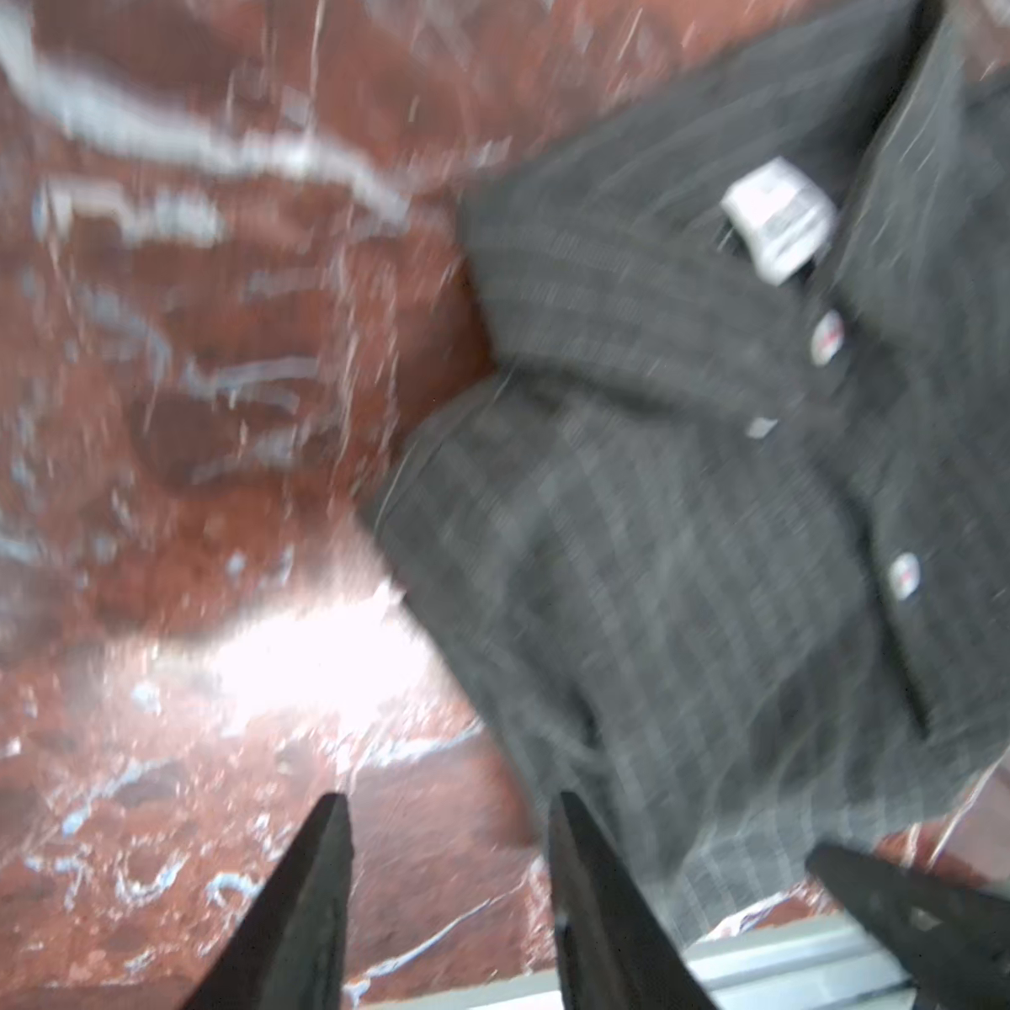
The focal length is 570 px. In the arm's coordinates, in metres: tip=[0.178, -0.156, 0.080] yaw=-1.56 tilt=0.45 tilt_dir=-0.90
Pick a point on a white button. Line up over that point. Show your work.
White button: pixel (832, 331)
Spot straight below the gripper: (349, 644)
Error right in the picture ≈ 0.136 m
Error up in the picture ≈ 0.083 m
Picture right, in the arm's axes = (cos(yaw), sin(yaw)) = (cos(-1.56), sin(-1.56)) = (0.011, -1.000)
Picture up, in the arm's axes = (-sin(yaw), cos(yaw)) = (1.000, 0.011)
Move = error right × picture right + error up × picture up = 0.136 × (0.011, -1.000) + 0.083 × (1.000, 0.011) = (0.084, -0.135) m
Goal = tip + move = (0.178, -0.156) + (0.084, -0.135) = (0.262, -0.291) m
Length of the move = √(0.084² + (-0.135)²) = 0.159 m
Lined up already (within 0.02 m)? 0.159 ≥ 0.02, so no
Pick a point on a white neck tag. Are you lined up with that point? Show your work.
White neck tag: pixel (782, 212)
Spot straight below the gripper: (349, 644)
Error right in the picture ≈ 0.125 m
Error up in the picture ≈ 0.115 m
Picture right, in the arm's axes = (cos(yaw), sin(yaw)) = (cos(-1.56), sin(-1.56)) = (0.011, -1.000)
Picture up, in the arm's axes = (-sin(yaw), cos(yaw)) = (1.000, 0.011)
Move = error right × picture right + error up × picture up = 0.125 × (0.011, -1.000) + 0.115 × (1.000, 0.011) = (0.116, -0.124) m
Goal = tip + move = (0.178, -0.156) + (0.116, -0.124) = (0.294, -0.280) m
Length of the move = √(0.116² + (-0.124)²) = 0.170 m
Lined up (within 0.02 m)? 0.170 ≥ 0.02, so no
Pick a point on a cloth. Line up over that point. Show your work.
Cloth: pixel (765, 576)
Spot straight below the gripper: (349, 644)
Error right in the picture ≈ 0.110 m
Error up in the picture ≈ 0.019 m
Picture right, in the arm's axes = (cos(yaw), sin(yaw)) = (cos(-1.56), sin(-1.56)) = (0.011, -1.000)
Picture up, in the arm's axes = (-sin(yaw), cos(yaw)) = (1.000, 0.011)
Move = error right × picture right + error up × picture up = 0.110 × (0.011, -1.000) + 0.019 × (1.000, 0.011) = (0.020, -0.110) m
Goal = tip + move = (0.178, -0.156) + (0.020, -0.110) = (0.198, -0.266) m
Length of the move = √(0.020² + (-0.110)²) = 0.112 m
Lined up already (within 0.02 m)? 0.112 ≥ 0.02, so no
